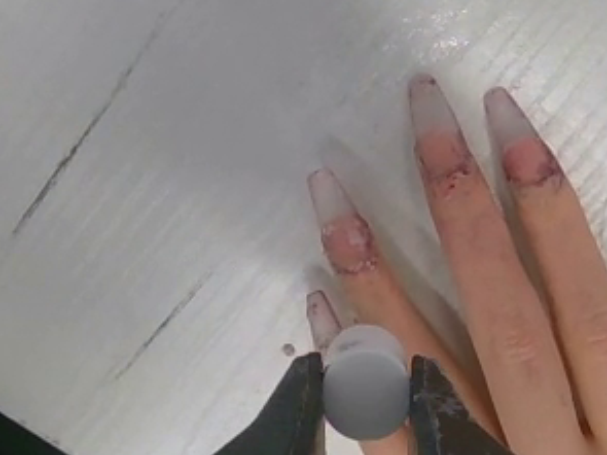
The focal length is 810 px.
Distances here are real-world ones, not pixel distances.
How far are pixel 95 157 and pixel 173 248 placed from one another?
1.05 inches

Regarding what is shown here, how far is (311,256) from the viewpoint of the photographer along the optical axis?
0.192 m

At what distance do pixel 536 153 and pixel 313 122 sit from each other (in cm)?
5.0

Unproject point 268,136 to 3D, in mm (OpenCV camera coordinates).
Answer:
(-7, -20, 184)

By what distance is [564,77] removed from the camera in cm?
17.8

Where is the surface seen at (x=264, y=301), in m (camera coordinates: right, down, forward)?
(-0.009, 0.018, 0.196)

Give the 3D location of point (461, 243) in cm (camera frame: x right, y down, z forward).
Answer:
(3.4, 0.4, 17.2)

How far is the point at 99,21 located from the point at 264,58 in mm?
35

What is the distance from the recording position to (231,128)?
0.184 m

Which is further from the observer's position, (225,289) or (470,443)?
(225,289)

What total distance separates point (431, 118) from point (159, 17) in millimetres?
62

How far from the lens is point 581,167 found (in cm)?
18.3

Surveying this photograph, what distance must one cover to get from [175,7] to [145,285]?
64mm

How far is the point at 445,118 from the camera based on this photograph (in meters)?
0.175

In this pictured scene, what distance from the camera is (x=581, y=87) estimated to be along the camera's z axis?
17.8 cm

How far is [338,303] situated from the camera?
0.630ft

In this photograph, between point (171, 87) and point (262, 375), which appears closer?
point (171, 87)

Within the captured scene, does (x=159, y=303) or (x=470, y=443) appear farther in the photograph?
(x=159, y=303)

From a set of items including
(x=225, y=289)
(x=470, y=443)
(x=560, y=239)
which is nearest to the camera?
(x=470, y=443)

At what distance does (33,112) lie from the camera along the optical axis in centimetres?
18.5

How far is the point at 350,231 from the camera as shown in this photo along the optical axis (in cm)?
17.9

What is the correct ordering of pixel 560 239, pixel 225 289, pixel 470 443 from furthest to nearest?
1. pixel 225 289
2. pixel 560 239
3. pixel 470 443

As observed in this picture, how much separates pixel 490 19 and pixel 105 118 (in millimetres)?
87
